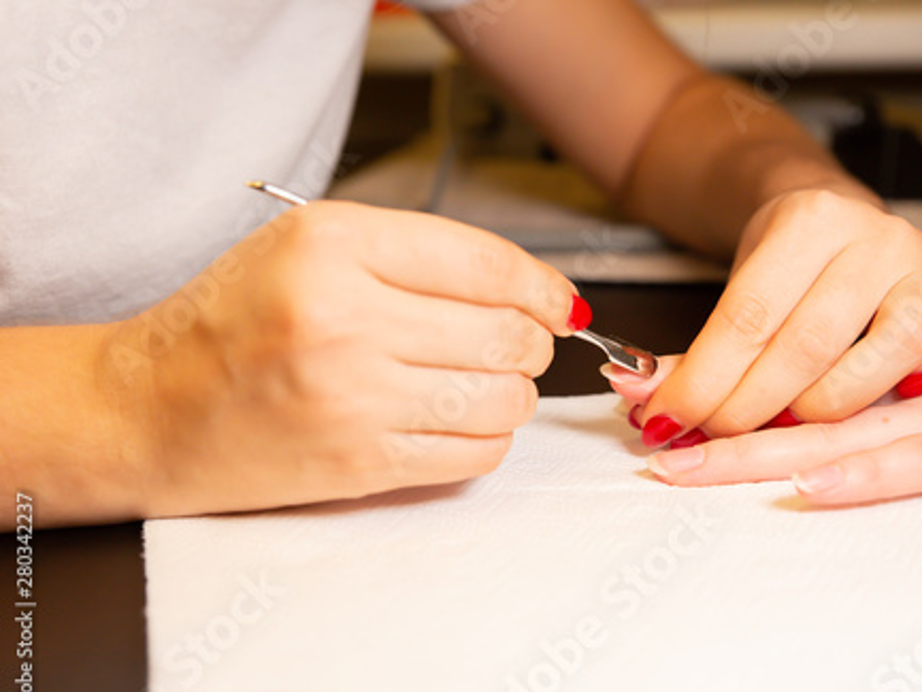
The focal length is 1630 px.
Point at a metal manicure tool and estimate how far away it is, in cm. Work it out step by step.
Pixel: (605, 343)
Endpoints: (248, 182), (656, 369)
Size in pixels = √((656 − 248)² + (369 − 182)²) = 449 px
Real size ≈ 11.5 cm
Distance from the camera = focal length × real size ÷ size in pixels = 1630 × 11.5 ÷ 449 = 41.7 cm
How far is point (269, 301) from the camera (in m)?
0.353
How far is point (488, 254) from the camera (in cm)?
36.4
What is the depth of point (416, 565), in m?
0.357
